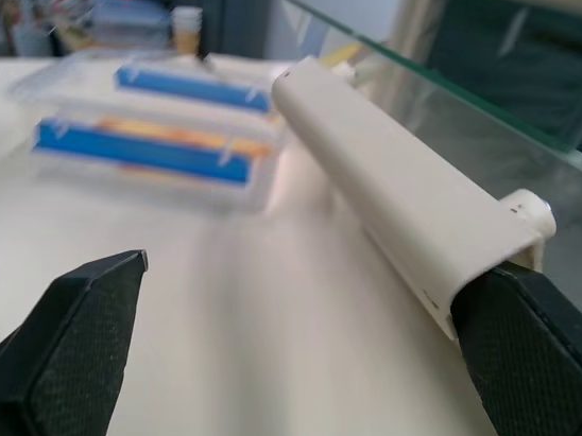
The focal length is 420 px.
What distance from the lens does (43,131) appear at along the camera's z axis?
0.270 metres

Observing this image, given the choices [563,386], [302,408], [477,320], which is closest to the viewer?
[563,386]

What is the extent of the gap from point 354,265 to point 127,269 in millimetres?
216

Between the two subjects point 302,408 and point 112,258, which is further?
point 302,408

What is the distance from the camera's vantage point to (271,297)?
0.252 metres

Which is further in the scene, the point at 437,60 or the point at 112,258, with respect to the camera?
the point at 437,60

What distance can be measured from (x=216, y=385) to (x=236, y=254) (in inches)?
4.04

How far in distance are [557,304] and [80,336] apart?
7.7 cm

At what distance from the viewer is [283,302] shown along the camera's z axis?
25.0cm

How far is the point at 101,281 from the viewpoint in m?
0.075

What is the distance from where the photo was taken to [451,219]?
0.302 ft

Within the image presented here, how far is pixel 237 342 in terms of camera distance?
21.8 centimetres

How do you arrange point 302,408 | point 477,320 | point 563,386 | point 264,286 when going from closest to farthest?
point 563,386 < point 477,320 < point 302,408 < point 264,286

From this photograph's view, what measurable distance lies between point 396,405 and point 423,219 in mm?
142

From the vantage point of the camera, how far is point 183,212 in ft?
1.002

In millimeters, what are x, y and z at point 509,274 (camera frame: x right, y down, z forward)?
(39, 10, 76)

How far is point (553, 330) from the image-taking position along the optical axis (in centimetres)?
6.5

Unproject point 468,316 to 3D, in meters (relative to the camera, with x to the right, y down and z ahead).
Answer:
(0.036, 0.020, 0.086)

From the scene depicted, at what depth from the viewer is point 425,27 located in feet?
0.853

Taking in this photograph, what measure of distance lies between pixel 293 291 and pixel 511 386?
0.631 ft

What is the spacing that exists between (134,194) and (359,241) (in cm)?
17.1

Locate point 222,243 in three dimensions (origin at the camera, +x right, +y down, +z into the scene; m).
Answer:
(-0.047, 0.018, 0.288)

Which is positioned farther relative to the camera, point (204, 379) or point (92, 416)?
point (204, 379)
